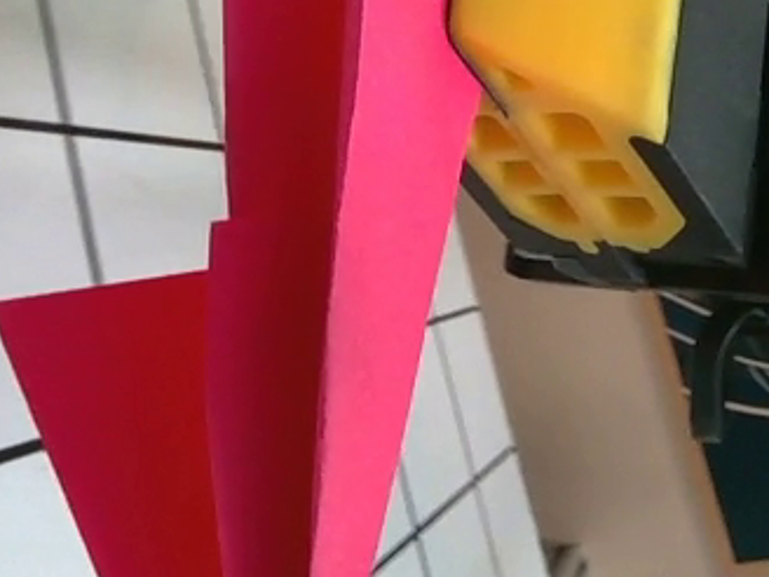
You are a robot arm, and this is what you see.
How far ahead along the tool axis is the plane at pixel x=341, y=193 from the TCP?
Answer: Along where the gripper points, the separation between its tips and the plane at pixel x=341, y=193 is 0.041 m.
how much to move the arm left or right and up or down so it lines up with the plane at pixel x=341, y=193
Answer: Lining the jaws up with the plane at pixel x=341, y=193 requires a translation of 0.007 m to the left and 0.015 m up.
